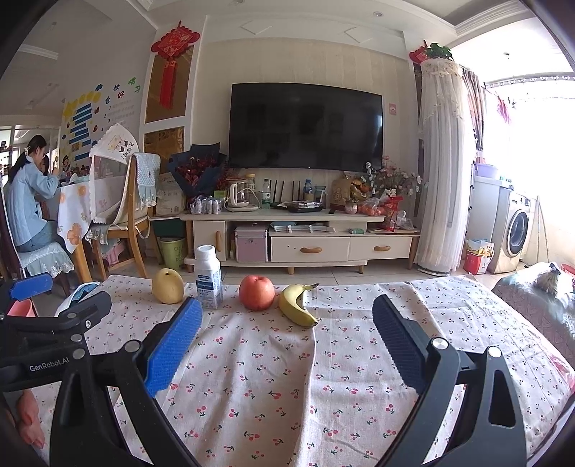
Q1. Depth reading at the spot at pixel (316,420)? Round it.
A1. 21 centimetres

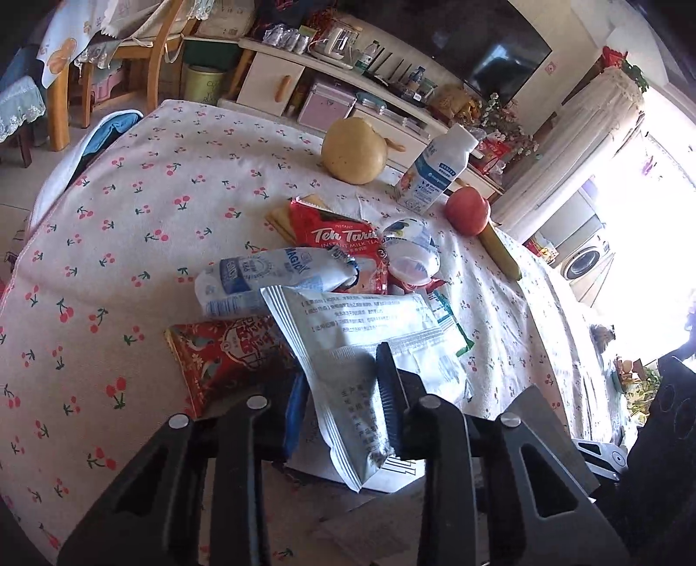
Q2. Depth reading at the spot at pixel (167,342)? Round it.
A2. 13 centimetres

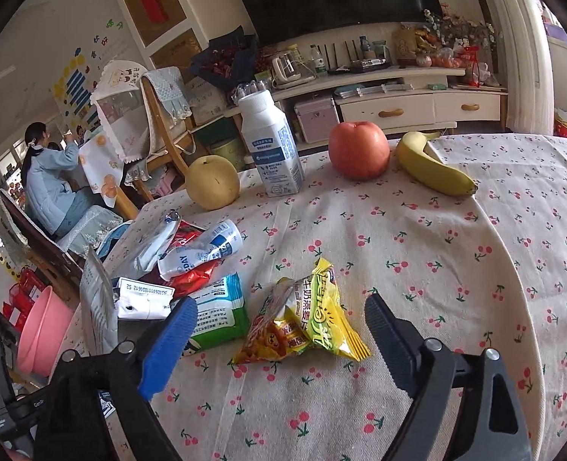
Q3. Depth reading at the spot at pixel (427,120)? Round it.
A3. 103 centimetres

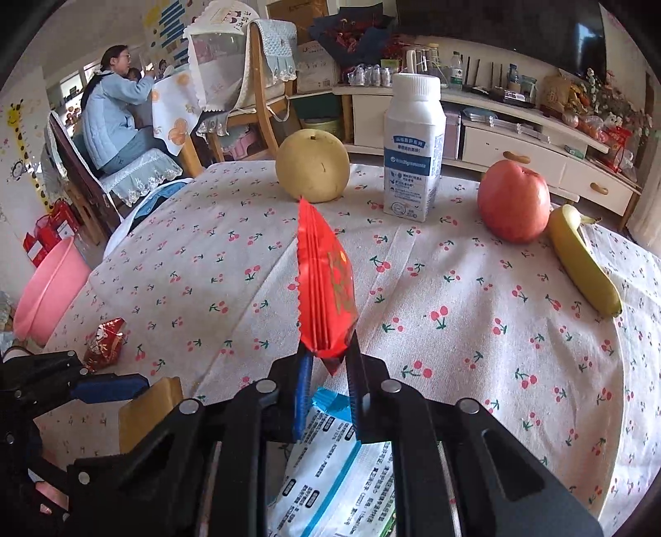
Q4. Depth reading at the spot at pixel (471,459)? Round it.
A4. 5 centimetres

